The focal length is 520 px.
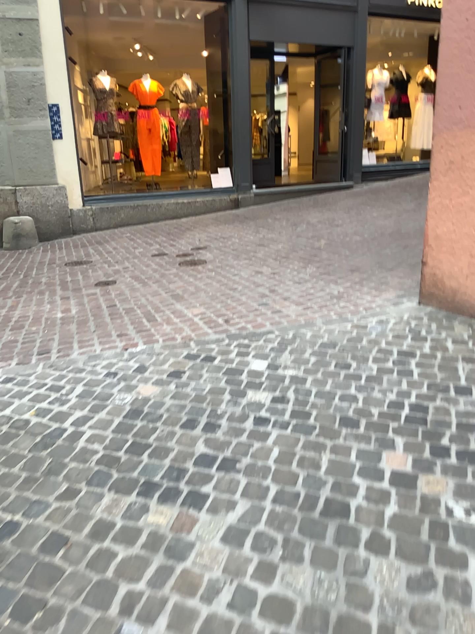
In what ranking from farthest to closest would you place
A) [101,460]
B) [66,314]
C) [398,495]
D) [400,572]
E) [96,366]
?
1. [66,314]
2. [96,366]
3. [101,460]
4. [398,495]
5. [400,572]

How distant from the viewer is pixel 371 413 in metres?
2.31

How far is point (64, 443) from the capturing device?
2.24 m

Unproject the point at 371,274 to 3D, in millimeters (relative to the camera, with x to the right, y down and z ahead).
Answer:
(1065, -278, 4141)

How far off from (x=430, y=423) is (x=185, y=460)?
1.03 meters

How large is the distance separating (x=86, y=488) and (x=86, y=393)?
70cm

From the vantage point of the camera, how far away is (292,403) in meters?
2.41

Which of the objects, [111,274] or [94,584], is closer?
[94,584]

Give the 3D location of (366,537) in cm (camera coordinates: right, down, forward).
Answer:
(42, 73, 168)

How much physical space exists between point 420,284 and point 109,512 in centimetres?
256

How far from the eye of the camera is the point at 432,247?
3.35 meters

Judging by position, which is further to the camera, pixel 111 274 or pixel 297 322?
pixel 111 274

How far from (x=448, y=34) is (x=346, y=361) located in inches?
77.7

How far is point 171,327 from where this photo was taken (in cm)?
338

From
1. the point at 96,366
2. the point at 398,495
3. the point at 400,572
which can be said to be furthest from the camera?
the point at 96,366

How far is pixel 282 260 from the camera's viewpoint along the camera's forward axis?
4.78m

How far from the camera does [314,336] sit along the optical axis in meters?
3.07

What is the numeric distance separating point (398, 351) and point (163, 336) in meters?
1.39

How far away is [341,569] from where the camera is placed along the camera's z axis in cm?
158

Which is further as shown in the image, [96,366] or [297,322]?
[297,322]

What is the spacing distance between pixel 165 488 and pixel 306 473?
0.53 meters

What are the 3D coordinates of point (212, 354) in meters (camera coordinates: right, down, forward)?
(-0.13, 0.25, 2.94)

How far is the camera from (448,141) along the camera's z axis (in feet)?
10.2
